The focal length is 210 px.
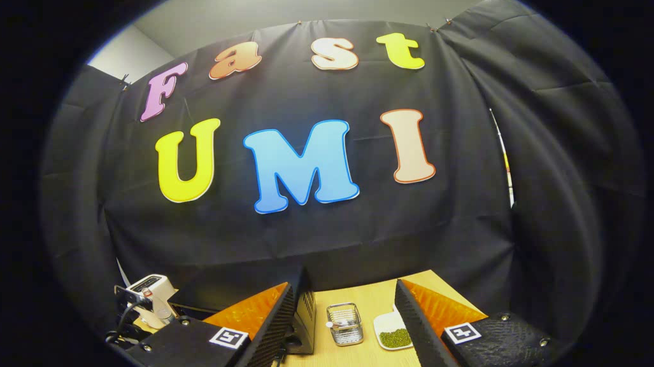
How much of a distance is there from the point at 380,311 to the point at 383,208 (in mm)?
361

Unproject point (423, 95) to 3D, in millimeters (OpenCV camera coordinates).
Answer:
(360, -397, 655)

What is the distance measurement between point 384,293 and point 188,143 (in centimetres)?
88.2

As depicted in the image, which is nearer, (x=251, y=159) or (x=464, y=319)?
(x=464, y=319)

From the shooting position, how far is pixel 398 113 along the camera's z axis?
647 millimetres

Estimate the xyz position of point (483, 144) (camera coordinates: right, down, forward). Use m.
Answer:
(0.587, -0.187, 0.593)

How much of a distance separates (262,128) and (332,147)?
0.241 meters

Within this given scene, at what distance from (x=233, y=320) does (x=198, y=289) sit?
17.54 inches

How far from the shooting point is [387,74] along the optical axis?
66.1 cm

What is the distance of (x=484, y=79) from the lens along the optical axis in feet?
1.803

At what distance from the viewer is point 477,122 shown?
601mm

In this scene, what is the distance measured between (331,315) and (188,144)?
0.762 metres

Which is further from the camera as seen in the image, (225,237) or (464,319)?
(225,237)

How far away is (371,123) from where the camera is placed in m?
0.646

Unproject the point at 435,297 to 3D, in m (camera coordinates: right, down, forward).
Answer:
(0.069, 0.081, 0.096)

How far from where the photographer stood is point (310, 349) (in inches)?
11.99

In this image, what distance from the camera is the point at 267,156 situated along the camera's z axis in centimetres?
62.1

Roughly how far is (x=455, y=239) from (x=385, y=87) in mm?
683

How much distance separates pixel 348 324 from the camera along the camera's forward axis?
0.378 metres

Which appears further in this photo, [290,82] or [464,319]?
[290,82]

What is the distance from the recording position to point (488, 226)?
0.567 metres
